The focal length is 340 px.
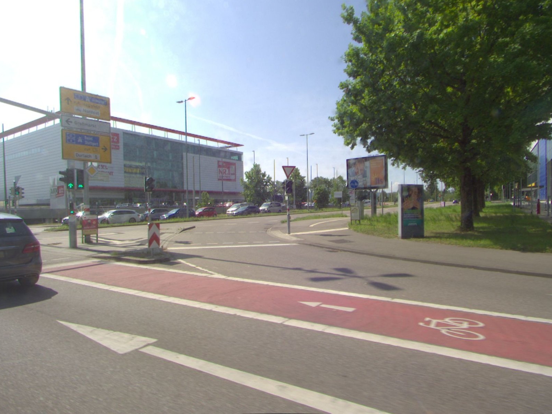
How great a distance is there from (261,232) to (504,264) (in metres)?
14.8

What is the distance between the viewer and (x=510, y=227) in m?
19.2

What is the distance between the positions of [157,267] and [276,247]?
18.6ft

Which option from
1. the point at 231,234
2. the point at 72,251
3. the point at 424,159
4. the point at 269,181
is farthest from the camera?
the point at 269,181

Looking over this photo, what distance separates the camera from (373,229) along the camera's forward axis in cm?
1987

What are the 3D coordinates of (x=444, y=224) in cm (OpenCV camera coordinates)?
(1186, 117, 2374)

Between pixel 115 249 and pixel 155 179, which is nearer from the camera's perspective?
pixel 115 249

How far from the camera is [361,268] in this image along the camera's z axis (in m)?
9.22

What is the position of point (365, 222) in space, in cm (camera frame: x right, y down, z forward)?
(649, 105, 2441)

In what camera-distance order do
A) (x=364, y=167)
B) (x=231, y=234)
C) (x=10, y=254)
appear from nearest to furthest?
(x=10, y=254)
(x=231, y=234)
(x=364, y=167)

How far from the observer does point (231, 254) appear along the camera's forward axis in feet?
39.5

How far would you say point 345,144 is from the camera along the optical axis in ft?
65.1

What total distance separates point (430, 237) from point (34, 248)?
14561mm

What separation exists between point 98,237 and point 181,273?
453 inches

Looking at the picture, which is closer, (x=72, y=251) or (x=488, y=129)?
(x=72, y=251)

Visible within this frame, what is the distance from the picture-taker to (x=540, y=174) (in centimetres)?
2763

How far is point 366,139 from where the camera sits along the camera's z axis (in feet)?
62.6

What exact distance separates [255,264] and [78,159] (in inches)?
370

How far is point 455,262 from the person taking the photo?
9688 millimetres

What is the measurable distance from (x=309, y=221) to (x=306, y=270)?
21.0 meters

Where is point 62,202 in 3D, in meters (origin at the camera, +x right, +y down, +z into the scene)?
(-27.41, -0.56, 43.84)

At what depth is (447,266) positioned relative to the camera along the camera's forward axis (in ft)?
31.6

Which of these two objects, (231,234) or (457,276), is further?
(231,234)
